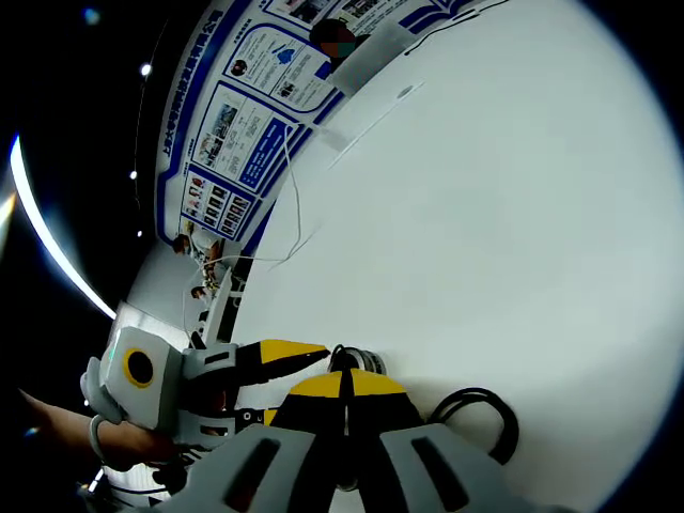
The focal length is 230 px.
[request] Tell me if the metal wheel at (350,360) is nearer to the camera than 3 inches.
[reply] nope
[request] camera to the spot at pixel (187,117) distance pls
[reply] The spot at pixel (187,117) is at a depth of 64.4 inches.
[request] Estimate the distance between the camera and the spot at pixel (447,271).
[reply] The z-distance from the camera to the spot at pixel (447,271) is 5.2 inches.
[request] How far into the scene is the spot at pixel (338,319), counting from the camera?
[reply] Looking through the camera, the spot at pixel (338,319) is about 8.1 inches away.
[request] how far away is the spot at pixel (446,281) from the camera in this shot
[reply] The depth of the spot at pixel (446,281) is 5.1 inches.
[request] which one closer to camera, the spot at pixel (494,340) or the spot at pixel (456,224)?
[reply] Between the spot at pixel (494,340) and the spot at pixel (456,224), the one more in the foreground is the spot at pixel (494,340).
[request] Say the depth of the spot at pixel (504,347).
[reply] The z-distance from the camera to the spot at pixel (504,347) is 3.3 inches.
[request] How distant is the metal wheel at (350,360) from the spot at pixel (447,271)?
[reply] The actual distance between the spot at pixel (447,271) and the metal wheel at (350,360) is close to 3.4 inches.
